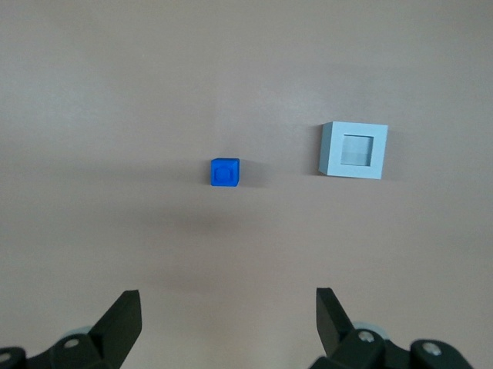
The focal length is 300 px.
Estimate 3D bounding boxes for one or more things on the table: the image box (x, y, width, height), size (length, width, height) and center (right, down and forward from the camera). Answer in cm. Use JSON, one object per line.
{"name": "light blue square block", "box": [319, 121, 69, 58], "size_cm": [9.7, 8.9, 7.9], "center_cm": [18.2, -6.2, 52.6]}
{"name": "small blue cube", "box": [211, 158, 29, 29], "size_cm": [4.6, 4.4, 7.5], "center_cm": [-3.5, -2.5, 54.6]}

